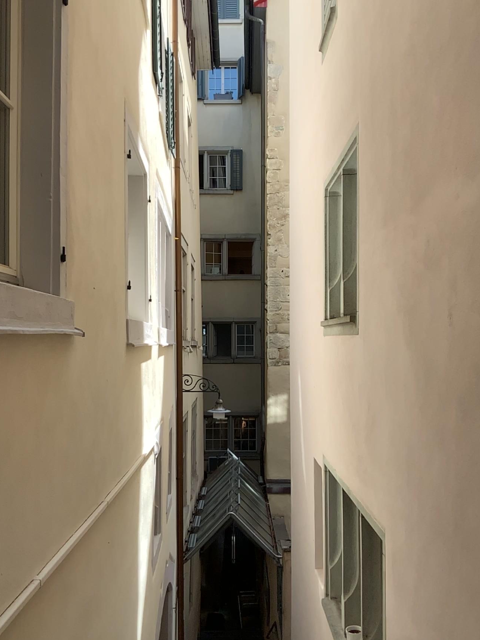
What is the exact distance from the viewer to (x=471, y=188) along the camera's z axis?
2.16 m

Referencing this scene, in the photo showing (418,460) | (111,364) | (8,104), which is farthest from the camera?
(111,364)

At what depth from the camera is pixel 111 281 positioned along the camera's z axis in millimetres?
3352

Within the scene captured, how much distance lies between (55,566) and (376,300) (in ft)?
7.53

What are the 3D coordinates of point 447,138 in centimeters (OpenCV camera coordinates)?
(84, -73, 242)

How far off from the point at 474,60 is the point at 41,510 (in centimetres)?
231

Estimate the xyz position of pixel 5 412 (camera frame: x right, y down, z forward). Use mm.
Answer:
(-771, 303, 1953)

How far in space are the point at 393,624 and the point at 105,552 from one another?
1.68m

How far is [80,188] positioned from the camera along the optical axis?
288 centimetres

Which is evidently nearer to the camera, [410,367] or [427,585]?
[427,585]

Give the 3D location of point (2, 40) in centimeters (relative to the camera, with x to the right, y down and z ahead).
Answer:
(-99, -116, 251)

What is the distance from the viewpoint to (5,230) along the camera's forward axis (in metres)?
2.56

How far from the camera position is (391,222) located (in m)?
3.27

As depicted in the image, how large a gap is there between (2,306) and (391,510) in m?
2.35

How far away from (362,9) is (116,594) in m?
4.06

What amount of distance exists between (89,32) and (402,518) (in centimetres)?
292

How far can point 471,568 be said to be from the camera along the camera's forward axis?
2137 mm

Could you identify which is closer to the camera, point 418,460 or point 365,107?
point 418,460

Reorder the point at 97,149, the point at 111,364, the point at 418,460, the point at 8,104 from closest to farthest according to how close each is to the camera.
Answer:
the point at 8,104 < the point at 418,460 < the point at 97,149 < the point at 111,364

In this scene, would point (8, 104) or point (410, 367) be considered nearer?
point (8, 104)

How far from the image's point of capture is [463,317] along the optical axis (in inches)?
88.5

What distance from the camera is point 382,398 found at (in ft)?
11.4

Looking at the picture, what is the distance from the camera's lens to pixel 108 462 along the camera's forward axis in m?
3.38
